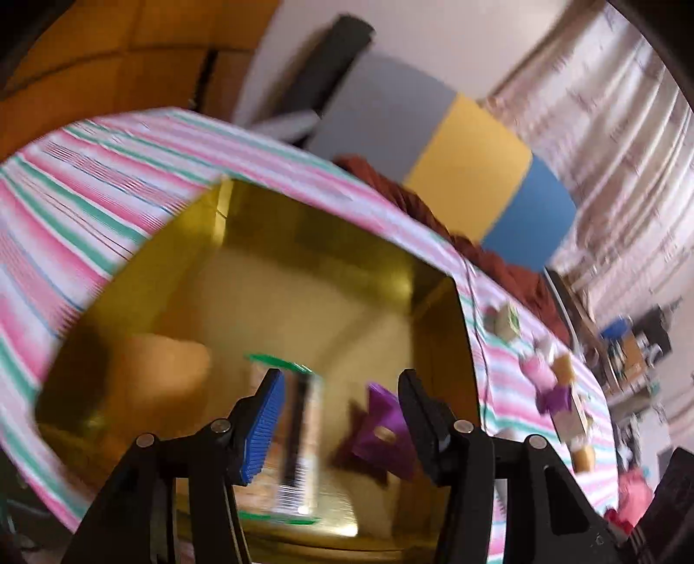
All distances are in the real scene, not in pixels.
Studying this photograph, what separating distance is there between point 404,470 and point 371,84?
101.9 cm

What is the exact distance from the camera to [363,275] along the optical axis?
0.968ft

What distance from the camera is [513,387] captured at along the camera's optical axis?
0.301 metres

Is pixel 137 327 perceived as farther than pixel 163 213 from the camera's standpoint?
No

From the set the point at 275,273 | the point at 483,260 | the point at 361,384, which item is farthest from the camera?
the point at 483,260

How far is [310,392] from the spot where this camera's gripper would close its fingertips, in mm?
41

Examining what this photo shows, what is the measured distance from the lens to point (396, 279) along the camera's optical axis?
0.970 feet

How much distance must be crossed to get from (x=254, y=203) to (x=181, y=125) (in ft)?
1.129

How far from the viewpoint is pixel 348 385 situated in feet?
0.684

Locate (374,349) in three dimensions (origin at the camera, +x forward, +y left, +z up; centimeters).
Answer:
(24.4, -3.2, -4.3)

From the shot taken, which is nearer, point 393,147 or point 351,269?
point 351,269

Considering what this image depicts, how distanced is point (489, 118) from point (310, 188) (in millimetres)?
832

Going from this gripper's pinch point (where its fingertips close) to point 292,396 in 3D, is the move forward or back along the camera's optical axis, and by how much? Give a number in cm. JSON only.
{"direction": "forward", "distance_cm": 2.2}

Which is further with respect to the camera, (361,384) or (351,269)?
(351,269)

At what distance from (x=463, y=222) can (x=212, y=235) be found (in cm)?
91.3

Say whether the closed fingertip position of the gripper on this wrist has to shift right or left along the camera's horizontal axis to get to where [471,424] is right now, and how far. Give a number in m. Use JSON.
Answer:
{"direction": "right", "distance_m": 0.044}

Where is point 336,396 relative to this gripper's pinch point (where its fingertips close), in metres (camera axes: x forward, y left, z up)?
(0.068, 0.003, -0.038)

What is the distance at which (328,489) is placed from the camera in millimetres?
150

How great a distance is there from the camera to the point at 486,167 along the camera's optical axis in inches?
30.27

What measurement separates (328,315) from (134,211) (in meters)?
0.242

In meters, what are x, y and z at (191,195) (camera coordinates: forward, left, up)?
(0.264, 0.177, 0.128)

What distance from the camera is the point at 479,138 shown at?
722mm

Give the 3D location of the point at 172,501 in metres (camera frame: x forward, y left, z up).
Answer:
(0.050, 0.050, -0.059)

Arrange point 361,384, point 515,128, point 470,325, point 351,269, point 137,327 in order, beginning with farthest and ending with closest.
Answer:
point 515,128 → point 470,325 → point 351,269 → point 361,384 → point 137,327

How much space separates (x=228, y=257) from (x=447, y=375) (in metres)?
0.231

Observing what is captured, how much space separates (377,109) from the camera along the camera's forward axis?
28.87 inches

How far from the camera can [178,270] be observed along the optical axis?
0.201 metres
